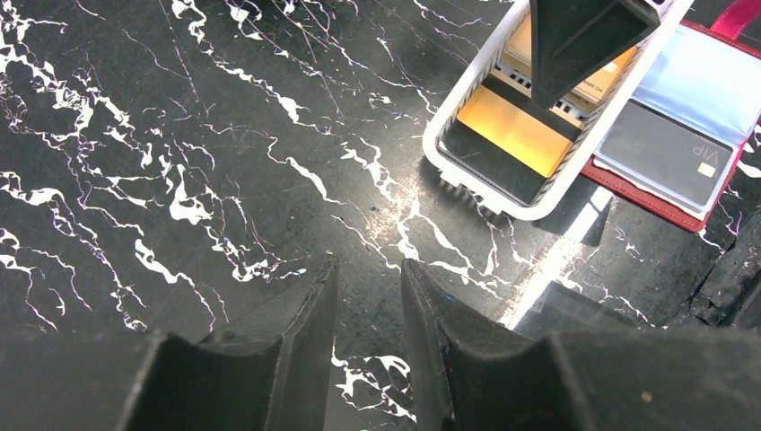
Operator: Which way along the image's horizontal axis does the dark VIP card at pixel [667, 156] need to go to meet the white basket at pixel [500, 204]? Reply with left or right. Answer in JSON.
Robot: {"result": "left"}
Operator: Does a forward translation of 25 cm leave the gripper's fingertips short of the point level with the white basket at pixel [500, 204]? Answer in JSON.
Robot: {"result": false}
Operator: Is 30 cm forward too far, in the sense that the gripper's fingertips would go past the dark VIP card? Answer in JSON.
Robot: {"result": true}
